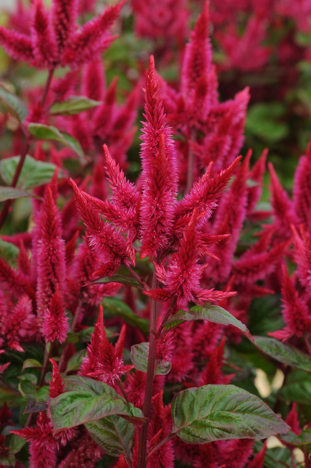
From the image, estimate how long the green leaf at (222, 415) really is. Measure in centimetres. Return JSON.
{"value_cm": 7.3}
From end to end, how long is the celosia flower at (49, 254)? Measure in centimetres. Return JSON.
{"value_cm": 9.2}
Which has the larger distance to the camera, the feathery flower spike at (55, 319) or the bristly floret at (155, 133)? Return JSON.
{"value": "feathery flower spike"}
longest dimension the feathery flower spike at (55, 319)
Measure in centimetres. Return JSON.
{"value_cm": 3.7}
